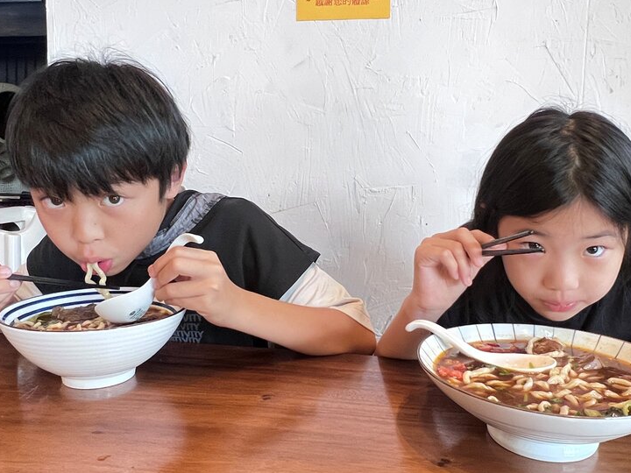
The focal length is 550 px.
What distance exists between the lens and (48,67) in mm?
1248

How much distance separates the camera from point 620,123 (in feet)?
4.81

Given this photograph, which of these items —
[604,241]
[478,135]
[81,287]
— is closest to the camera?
[604,241]

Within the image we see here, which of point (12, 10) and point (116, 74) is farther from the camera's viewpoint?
point (12, 10)

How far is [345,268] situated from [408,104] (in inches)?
21.5

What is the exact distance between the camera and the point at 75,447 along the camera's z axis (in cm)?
78

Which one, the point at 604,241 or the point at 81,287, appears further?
the point at 81,287

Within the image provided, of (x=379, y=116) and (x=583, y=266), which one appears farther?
(x=379, y=116)

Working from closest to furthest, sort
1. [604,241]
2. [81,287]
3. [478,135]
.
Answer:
[604,241]
[81,287]
[478,135]

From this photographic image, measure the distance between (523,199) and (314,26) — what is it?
0.96 meters

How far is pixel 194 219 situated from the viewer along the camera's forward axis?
1.39 m

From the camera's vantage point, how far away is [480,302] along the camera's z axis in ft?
4.07

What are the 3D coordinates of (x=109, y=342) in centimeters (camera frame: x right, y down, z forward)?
(-31, 16, 88)

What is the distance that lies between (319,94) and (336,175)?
26 cm

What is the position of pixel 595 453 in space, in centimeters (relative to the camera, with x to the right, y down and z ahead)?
(37, 28, 71)

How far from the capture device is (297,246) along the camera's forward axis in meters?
1.37

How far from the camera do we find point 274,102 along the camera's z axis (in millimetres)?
1739

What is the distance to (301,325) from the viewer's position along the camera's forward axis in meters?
1.11

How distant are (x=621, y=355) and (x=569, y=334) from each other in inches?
3.5

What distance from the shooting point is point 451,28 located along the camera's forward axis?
1.55 m

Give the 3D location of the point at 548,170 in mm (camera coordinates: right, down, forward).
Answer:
(425, -121, 973)

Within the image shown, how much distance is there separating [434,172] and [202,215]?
0.69 m

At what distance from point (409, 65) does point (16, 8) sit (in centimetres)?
526
